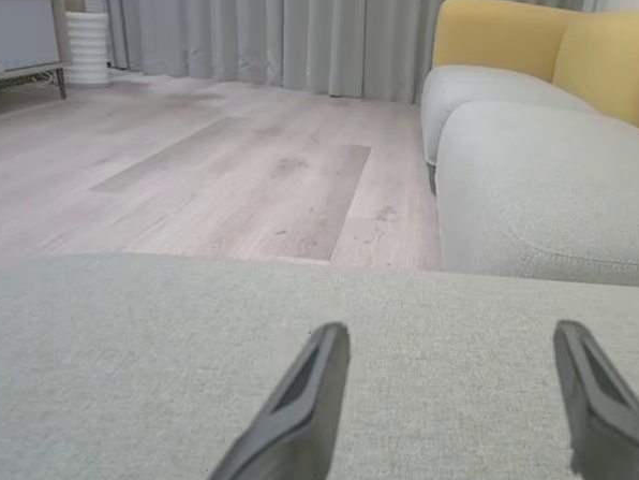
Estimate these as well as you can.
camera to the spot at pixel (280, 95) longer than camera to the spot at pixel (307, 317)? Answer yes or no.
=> yes
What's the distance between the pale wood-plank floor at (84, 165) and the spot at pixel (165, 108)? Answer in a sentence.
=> My estimate is 1.00 m.
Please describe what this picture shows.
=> Two dark gripper fingers sit above a grey fabric surface, with a grey and yellow sofa on the right, a pale wood-plank floor, grey curtains at the back, and a white ribbed container beside a cabinet at the upper left.
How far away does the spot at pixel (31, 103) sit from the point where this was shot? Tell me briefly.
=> Estimated at 2.70 m.
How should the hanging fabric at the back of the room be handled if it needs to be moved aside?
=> Grip a fold of it gently and slide it sideways rather than pulling it down.
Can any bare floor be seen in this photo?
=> Yes, there is an open stretch of bare floor in view.
